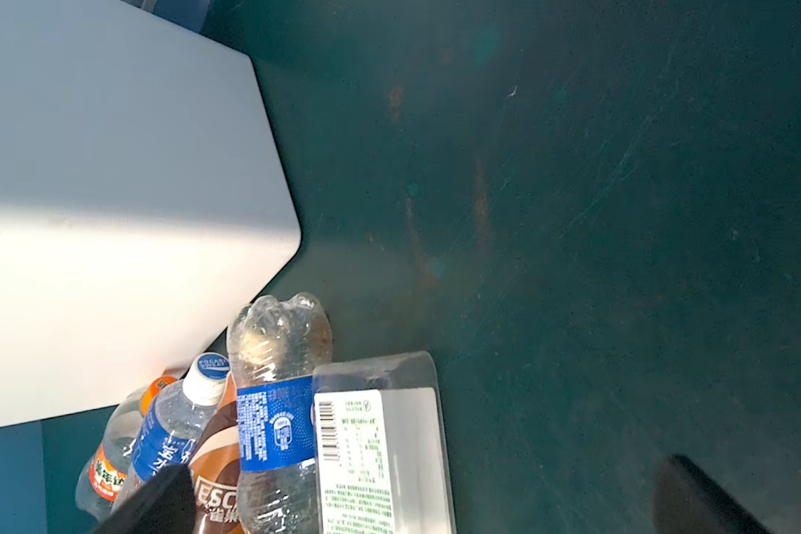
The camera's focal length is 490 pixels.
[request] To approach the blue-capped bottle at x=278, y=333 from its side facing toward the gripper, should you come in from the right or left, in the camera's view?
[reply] Right
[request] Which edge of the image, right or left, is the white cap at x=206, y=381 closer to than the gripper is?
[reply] Left
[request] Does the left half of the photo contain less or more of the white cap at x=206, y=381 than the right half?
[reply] More
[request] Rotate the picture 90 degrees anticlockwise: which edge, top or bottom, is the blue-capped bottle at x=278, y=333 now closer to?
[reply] Bottom
